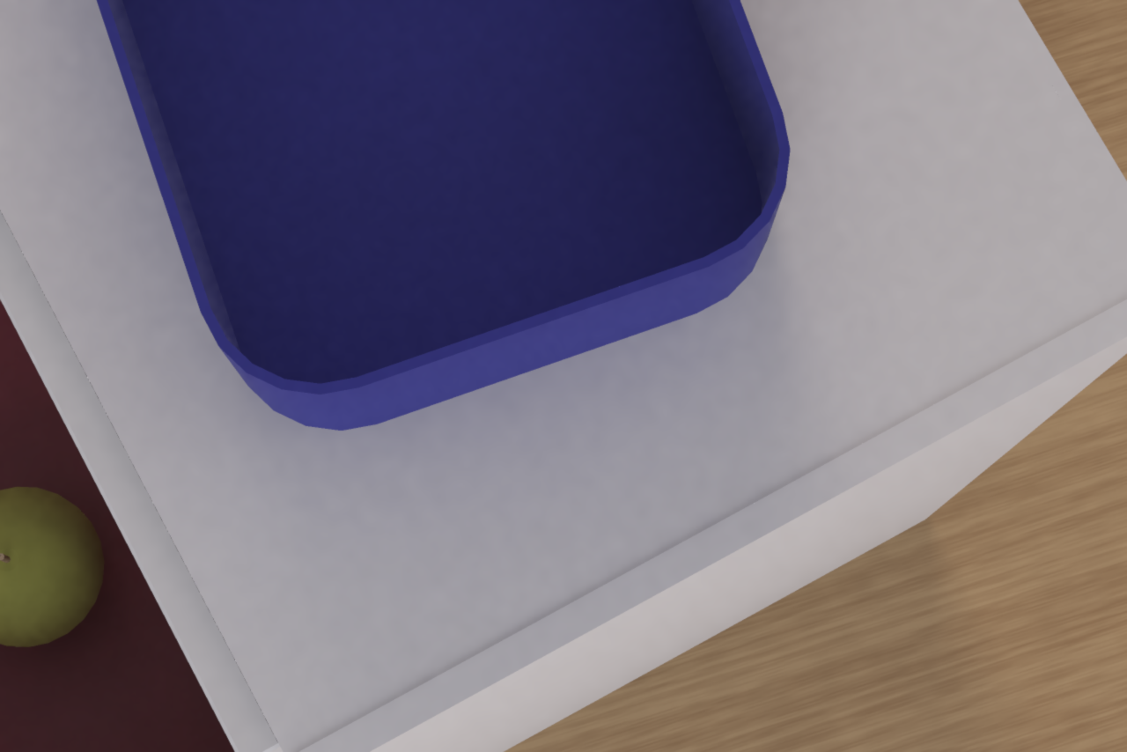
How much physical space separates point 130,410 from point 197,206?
0.187 feet

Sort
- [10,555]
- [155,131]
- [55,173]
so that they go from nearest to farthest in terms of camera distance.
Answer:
1. [155,131]
2. [55,173]
3. [10,555]

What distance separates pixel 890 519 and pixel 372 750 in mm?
365

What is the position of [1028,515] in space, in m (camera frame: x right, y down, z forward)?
(0.212, 0.064, 1.161)

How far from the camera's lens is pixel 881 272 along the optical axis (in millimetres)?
675

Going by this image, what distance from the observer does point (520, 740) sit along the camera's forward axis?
1120 mm

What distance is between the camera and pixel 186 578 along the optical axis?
672 mm

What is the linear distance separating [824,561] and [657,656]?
0.080 m

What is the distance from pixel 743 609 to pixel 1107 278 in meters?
0.400

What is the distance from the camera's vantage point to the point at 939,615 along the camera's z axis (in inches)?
45.41

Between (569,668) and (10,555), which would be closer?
(569,668)

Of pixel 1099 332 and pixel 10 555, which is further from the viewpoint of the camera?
pixel 10 555

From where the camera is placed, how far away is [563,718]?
1142 millimetres

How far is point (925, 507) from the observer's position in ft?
3.405

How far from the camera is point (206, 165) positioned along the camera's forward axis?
67.7 centimetres

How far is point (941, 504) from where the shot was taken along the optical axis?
3.578ft

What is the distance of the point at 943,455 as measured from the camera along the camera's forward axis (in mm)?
747

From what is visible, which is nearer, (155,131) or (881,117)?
(155,131)

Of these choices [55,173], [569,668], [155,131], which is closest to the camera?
[155,131]

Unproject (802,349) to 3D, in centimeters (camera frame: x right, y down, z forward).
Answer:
(6.3, -0.7, 67.1)

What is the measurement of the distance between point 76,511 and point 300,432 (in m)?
0.308

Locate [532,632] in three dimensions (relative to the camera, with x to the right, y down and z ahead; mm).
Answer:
(-8, 66, 658)

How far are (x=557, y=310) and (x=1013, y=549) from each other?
1.936ft
